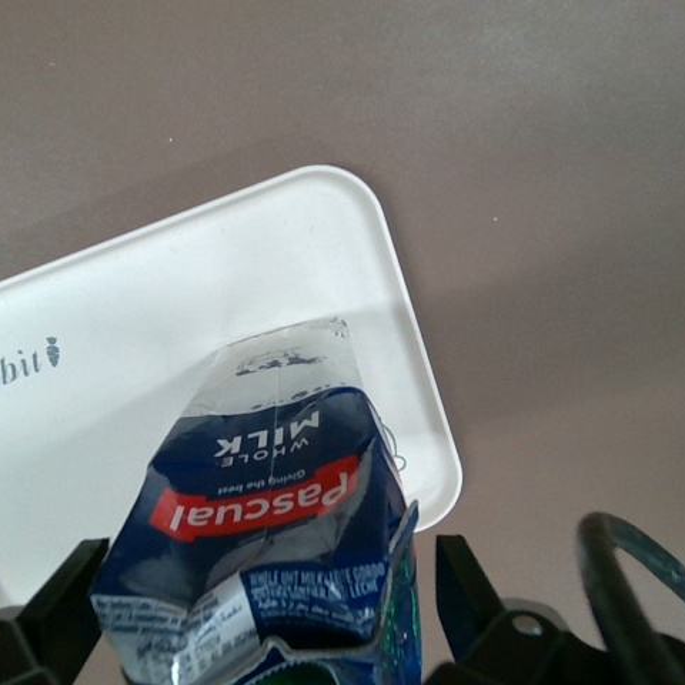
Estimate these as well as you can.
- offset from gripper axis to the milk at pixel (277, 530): right by 0 cm / up by 2 cm
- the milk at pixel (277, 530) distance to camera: 13 cm
